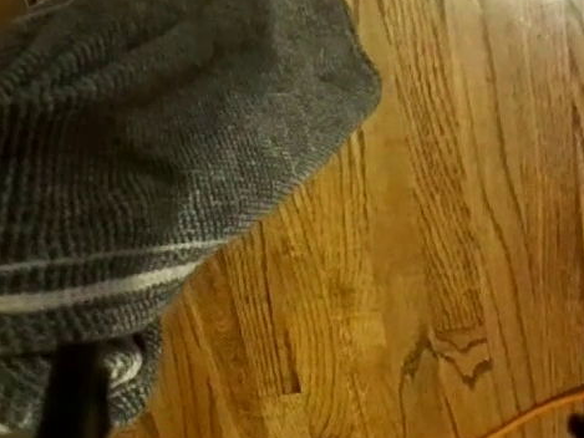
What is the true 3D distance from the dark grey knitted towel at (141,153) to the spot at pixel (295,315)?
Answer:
Around 860 mm.
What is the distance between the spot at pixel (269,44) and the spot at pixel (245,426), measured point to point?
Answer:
Just about 818 mm.
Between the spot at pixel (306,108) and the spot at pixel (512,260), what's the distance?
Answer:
700 mm or so.
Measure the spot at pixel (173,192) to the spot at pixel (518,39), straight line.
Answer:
It's about 783 mm.
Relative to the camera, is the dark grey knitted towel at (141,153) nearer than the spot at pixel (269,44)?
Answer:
yes
